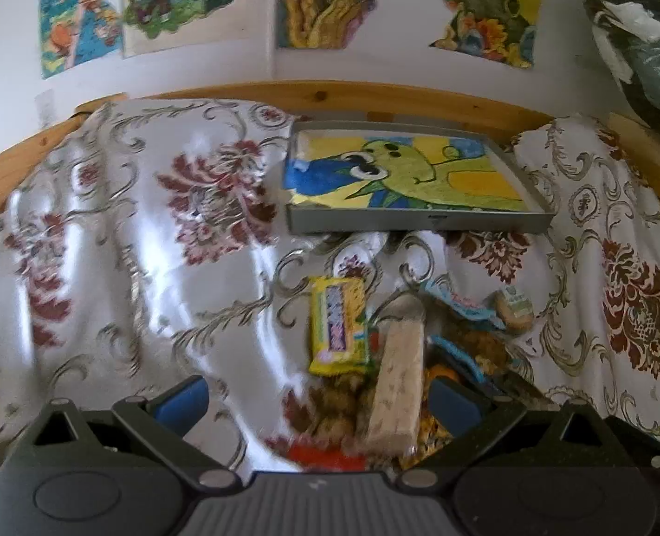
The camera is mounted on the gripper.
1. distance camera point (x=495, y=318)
0.321 meters
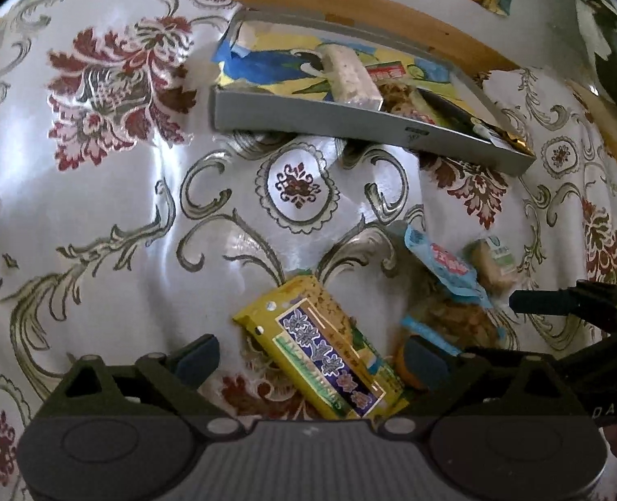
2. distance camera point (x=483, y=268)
0.230 meters
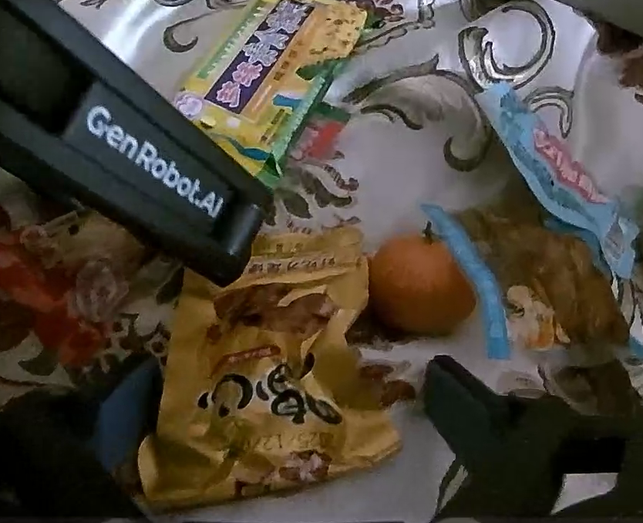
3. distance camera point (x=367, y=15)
0.245 meters
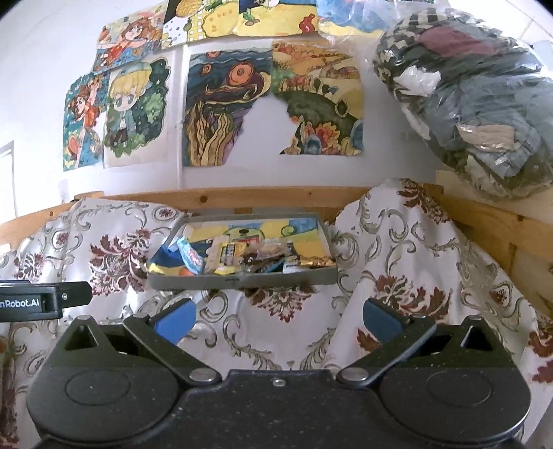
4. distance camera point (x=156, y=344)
0.067 meters
